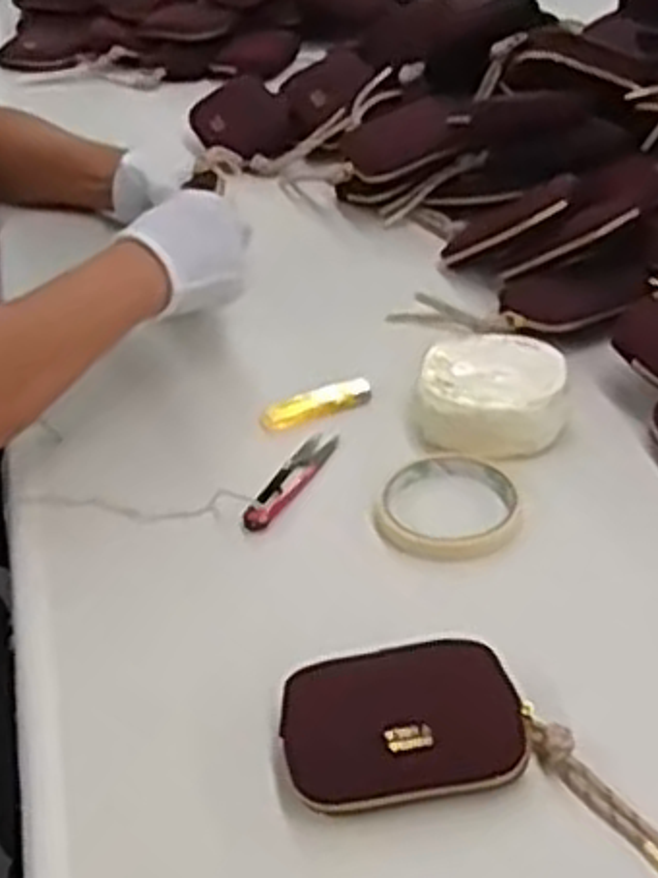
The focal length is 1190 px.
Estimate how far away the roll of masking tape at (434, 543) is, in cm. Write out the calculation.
Endpoints: (372, 507), (520, 506)
Actual size ≈ 9.2 cm
Apparent size = sqrt((520 - 372)^2 + (507 - 506)^2) = 148 px
Depth = focal length * actual size / apparent size = 1190 * 9.2 / 148 = 74.0 cm
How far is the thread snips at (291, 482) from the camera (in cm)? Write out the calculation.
Endpoints: (331, 433), (246, 530)
Actual size ≈ 8.4 cm
Apparent size = sqrt((331 - 246)^2 + (530 - 433)^2) = 129 px
Depth = focal length * actual size / apparent size = 1190 * 8.4 / 129 = 77.5 cm
